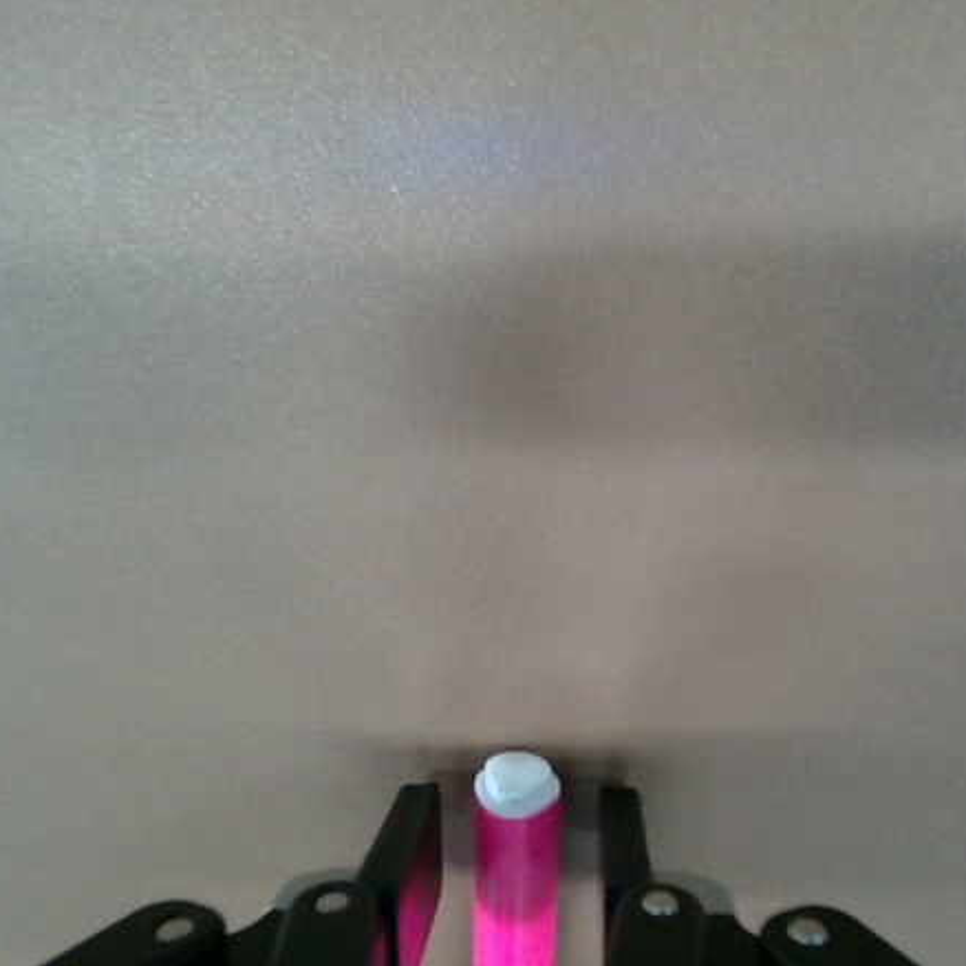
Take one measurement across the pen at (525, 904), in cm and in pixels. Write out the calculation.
Actual size: about 1.4 cm
Edge pixels: (475, 903), (559, 905)
Size in the image = sqrt((559 - 475)^2 + (905 - 903)^2) = 84 px
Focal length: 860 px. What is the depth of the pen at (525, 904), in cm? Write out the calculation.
Distance from the camera = focal length * actual size / size in the image = 860 * 1.4 / 84 = 14.3 cm
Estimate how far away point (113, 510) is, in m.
0.146
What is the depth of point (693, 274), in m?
0.127
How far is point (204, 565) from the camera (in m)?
0.148
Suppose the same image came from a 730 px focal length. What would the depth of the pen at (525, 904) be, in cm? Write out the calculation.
Distance from the camera = focal length * actual size / size in the image = 730 * 1.4 / 84 = 12.2 cm
